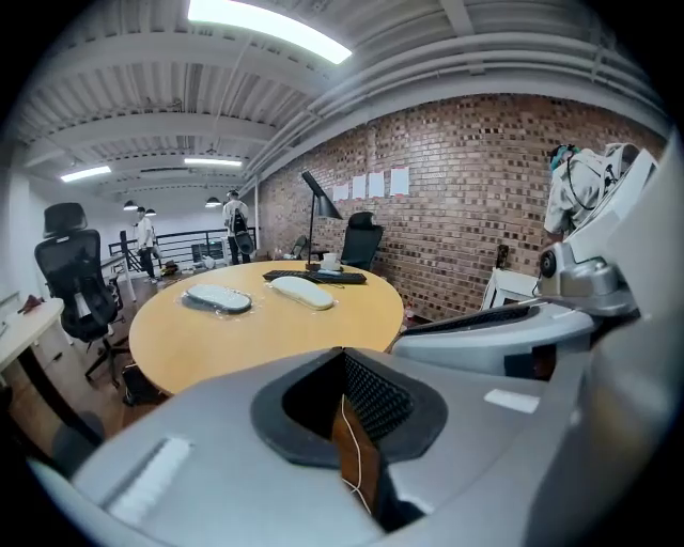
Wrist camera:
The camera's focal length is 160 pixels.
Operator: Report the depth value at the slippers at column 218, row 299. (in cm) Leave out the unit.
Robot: 41.0
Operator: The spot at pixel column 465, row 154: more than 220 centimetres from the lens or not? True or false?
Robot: false
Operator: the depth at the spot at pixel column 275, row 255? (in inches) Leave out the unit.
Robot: 161.6
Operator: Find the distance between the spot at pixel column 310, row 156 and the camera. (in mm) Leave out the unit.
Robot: 2501
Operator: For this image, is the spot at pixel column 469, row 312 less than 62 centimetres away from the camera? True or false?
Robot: false
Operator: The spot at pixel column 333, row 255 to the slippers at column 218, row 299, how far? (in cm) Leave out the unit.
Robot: 57.9
